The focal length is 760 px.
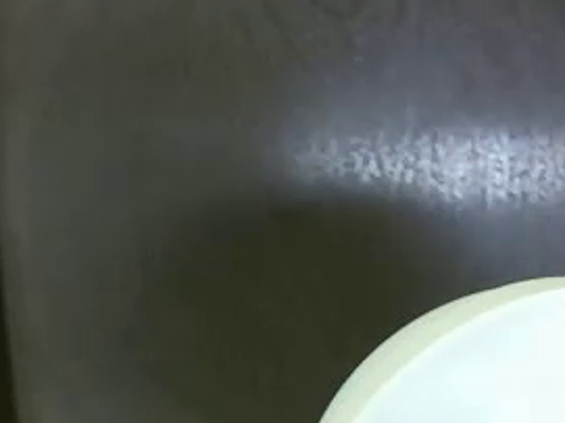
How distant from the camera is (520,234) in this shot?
0.956ft

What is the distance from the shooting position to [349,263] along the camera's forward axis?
28.5 cm

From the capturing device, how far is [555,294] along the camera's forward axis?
0.13 metres

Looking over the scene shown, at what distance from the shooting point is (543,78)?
287 mm

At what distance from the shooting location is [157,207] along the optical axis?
27.4 centimetres

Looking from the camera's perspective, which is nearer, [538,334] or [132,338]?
[538,334]

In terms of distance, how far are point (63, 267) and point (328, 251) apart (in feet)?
0.33

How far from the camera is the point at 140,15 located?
26.6 centimetres

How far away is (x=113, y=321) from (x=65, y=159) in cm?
6.3

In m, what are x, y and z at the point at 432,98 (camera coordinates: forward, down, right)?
(0.282, -0.043, 0.057)

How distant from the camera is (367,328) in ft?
0.95

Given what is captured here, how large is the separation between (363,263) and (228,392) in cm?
7.2

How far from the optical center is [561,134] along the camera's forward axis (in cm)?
29.1

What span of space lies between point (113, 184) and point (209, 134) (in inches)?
1.55

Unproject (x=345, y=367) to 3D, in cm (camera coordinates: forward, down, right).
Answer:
(28.9, 6.0, 2.5)

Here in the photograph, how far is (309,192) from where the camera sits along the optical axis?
11.00 inches

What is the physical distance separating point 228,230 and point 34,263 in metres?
0.07

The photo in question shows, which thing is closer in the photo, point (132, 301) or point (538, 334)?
point (538, 334)

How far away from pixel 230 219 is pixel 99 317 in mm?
62

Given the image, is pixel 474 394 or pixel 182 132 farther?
pixel 182 132

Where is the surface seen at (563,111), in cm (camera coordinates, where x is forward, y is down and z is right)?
(29.0, -4.2, 11.3)
